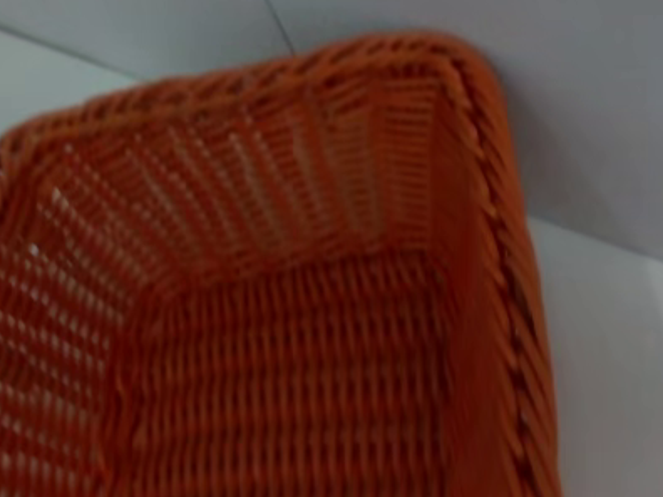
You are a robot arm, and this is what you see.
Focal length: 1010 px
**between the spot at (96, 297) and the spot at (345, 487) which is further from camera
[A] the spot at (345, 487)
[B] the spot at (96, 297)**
B

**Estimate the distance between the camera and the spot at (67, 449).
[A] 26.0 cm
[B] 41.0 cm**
B

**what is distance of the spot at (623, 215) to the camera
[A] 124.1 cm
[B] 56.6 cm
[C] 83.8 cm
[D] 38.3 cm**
D

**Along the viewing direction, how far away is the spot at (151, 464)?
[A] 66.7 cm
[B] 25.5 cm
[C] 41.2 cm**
C

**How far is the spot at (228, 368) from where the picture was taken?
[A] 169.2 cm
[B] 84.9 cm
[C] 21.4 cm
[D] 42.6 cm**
D

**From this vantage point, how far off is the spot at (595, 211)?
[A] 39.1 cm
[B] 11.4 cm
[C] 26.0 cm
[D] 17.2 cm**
A

